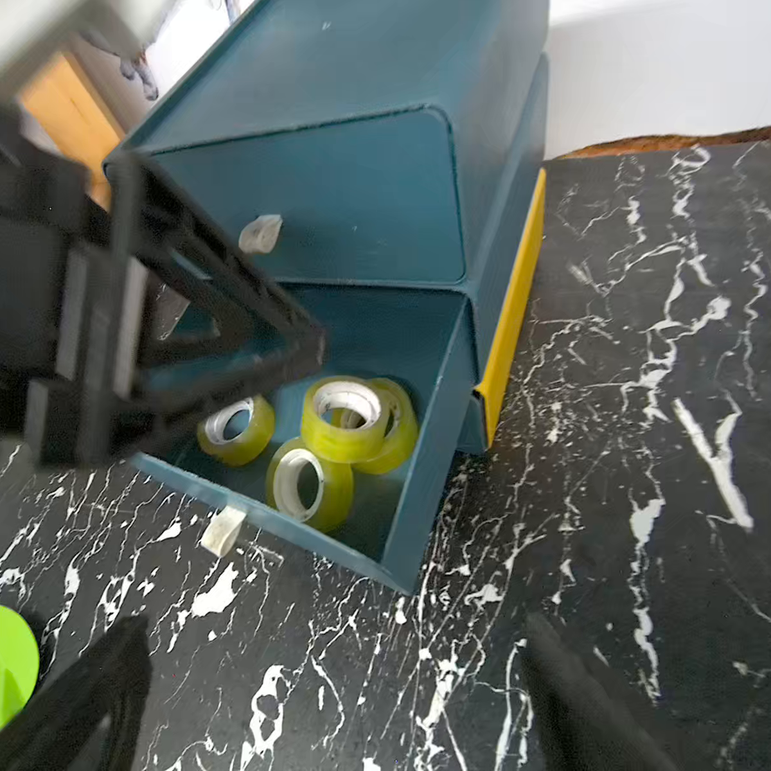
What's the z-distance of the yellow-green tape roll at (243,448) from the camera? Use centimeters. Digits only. 27
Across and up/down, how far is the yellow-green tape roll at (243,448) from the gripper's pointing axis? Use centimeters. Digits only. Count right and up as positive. -6, -6
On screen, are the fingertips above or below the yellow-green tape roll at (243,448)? below
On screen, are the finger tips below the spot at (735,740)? no
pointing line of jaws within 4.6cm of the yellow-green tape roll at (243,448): no
